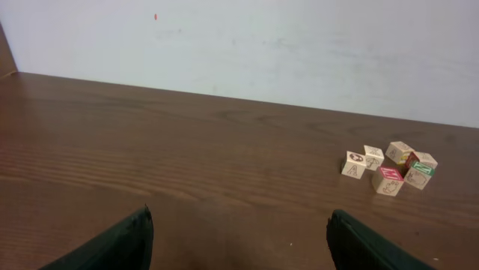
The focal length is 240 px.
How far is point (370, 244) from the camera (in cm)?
6.8
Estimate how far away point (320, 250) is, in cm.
27.4
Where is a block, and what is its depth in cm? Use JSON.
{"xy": [388, 181], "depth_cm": 35.6}
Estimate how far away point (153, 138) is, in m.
0.426
